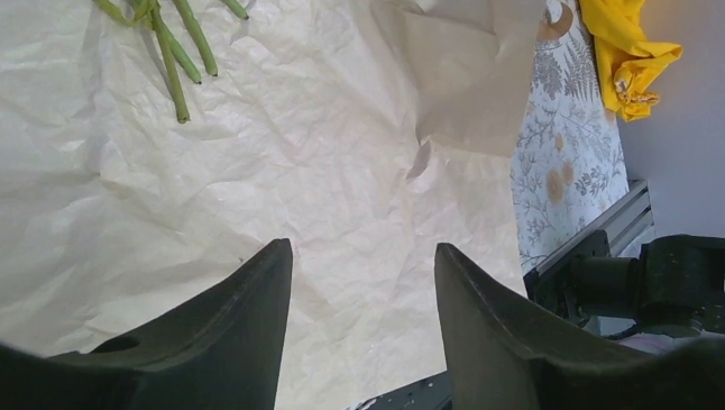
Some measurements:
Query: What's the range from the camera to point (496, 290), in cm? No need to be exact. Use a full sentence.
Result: Point (496, 290) is at a depth of 10 cm.
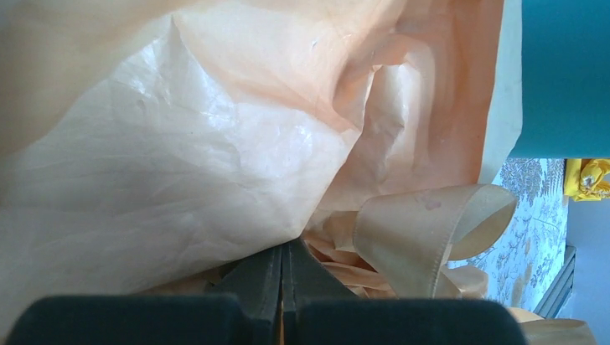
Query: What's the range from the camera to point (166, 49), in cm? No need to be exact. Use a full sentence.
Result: Point (166, 49) is at a depth of 7 cm.
